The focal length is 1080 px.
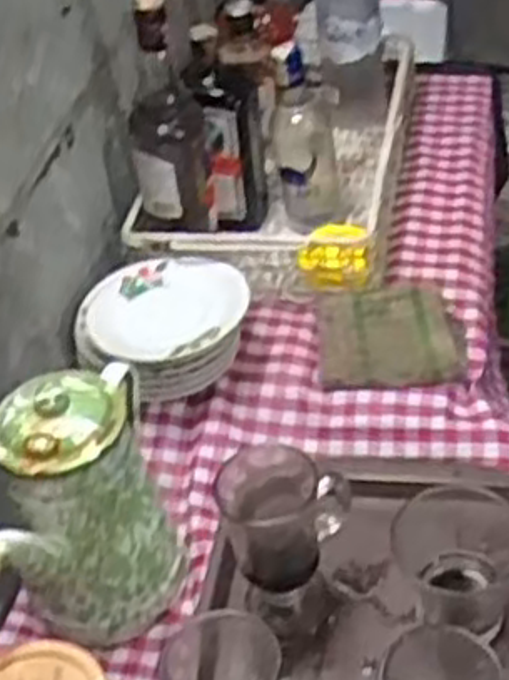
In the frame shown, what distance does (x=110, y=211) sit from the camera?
112.3cm

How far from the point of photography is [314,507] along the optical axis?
2.592ft

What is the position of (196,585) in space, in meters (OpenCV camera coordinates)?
(-0.047, 0.199, 0.886)

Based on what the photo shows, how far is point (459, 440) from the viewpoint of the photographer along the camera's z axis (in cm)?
94.4

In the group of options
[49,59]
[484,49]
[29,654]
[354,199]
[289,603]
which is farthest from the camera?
[484,49]

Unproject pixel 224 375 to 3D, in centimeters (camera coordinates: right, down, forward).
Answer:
(-2.8, 3.2, 100.5)

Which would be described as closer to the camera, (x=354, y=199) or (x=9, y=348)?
(x=9, y=348)

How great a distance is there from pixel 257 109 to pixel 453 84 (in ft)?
0.943

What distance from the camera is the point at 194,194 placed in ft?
3.422

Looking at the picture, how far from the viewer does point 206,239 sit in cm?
104.1

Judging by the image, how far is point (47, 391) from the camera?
0.762 m

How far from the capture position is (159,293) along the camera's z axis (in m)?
1.017

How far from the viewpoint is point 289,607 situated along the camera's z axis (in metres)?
0.846

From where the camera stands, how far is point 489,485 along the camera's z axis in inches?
35.78

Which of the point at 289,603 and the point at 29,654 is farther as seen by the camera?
the point at 289,603

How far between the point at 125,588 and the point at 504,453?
0.343m

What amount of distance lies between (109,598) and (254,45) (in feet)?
2.107

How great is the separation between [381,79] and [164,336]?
49.4 cm

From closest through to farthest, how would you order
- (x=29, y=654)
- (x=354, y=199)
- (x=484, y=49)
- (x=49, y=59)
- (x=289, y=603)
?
1. (x=29, y=654)
2. (x=289, y=603)
3. (x=49, y=59)
4. (x=354, y=199)
5. (x=484, y=49)

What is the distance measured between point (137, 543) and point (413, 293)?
15.32 inches

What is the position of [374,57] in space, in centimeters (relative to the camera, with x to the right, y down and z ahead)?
(14.2, -33.3, 125.3)

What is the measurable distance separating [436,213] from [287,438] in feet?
1.147

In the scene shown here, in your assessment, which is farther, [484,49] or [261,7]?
[484,49]
